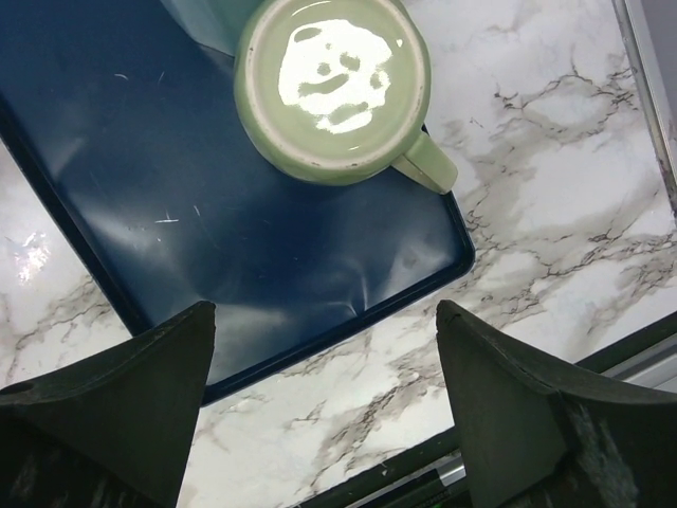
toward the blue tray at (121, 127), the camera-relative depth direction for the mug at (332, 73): farther
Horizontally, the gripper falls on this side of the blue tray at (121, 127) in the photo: right
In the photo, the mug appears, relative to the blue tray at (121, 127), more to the right.
